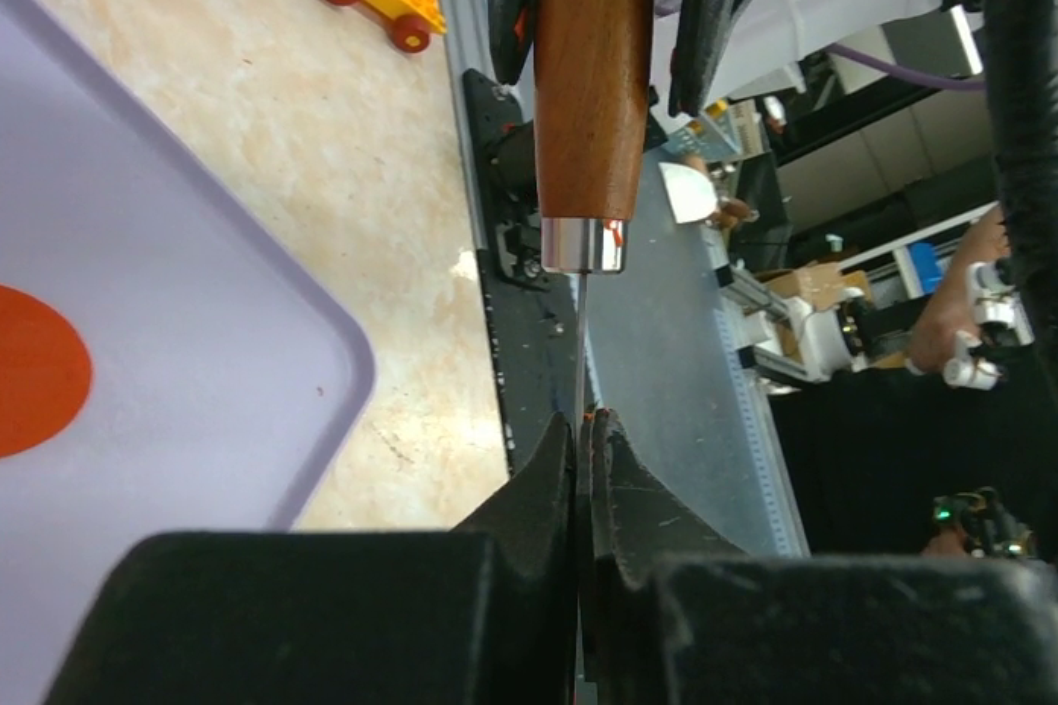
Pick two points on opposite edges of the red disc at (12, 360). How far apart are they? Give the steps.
Physical size ≈ 6.0 cm
Edge pixels: (12, 289), (12, 453)
Size in the image = 453 - 289 = 164 px
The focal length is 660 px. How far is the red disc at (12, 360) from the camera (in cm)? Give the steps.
Depth = focal length · physical size / size in the image = 660 · 6.0 / 164 = 24.1 cm
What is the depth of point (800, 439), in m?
1.066
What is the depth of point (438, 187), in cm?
48.3
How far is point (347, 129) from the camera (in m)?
0.422
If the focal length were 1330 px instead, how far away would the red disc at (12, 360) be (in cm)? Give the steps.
Depth = focal length · physical size / size in the image = 1330 · 6.0 / 164 = 48.7 cm
